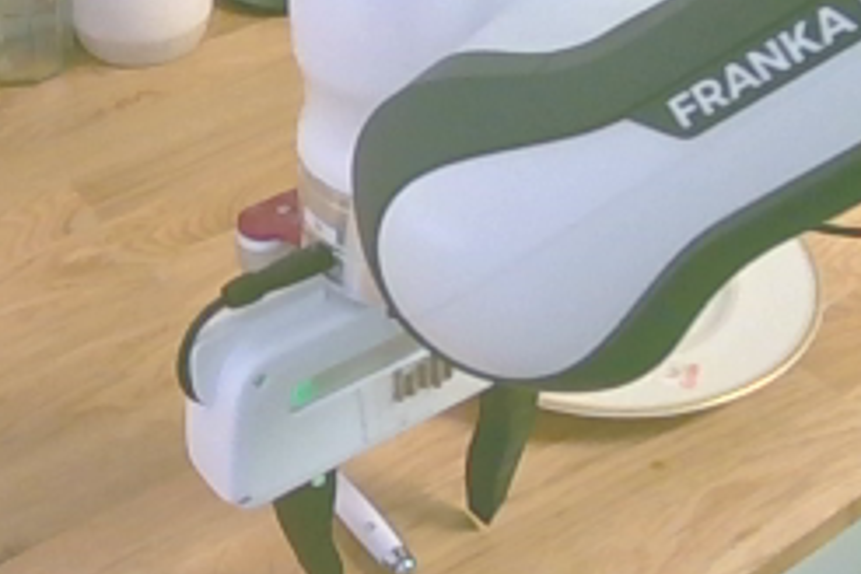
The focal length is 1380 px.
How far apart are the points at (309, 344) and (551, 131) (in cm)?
19.0
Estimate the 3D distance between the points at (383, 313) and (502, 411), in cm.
11.4
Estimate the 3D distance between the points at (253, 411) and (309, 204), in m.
0.078
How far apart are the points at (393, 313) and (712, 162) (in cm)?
21.2
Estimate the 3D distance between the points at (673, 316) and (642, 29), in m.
0.072
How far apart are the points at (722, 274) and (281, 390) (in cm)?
20.8
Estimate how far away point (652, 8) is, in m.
0.374
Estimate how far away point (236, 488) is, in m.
0.516
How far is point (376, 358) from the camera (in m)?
0.529
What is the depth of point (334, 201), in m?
0.486
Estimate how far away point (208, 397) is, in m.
0.507
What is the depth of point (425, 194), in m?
0.354
